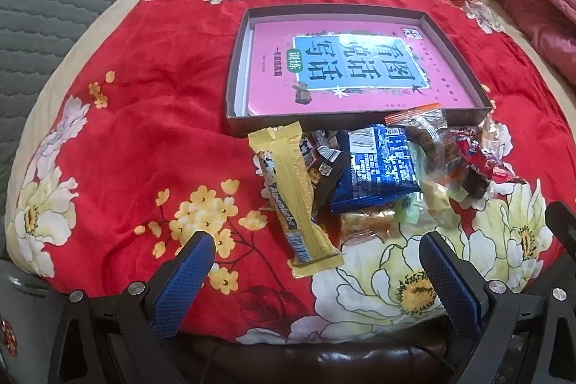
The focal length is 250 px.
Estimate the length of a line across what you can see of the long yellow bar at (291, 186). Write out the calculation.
Physical size: about 11.7 cm
Opposite edges: (272, 127), (318, 271)
Size in pixels = sqrt((318 - 272)^2 + (271 - 127)^2) = 151 px
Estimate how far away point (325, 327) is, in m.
0.173
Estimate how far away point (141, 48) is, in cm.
29.3
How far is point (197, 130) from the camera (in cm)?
23.0
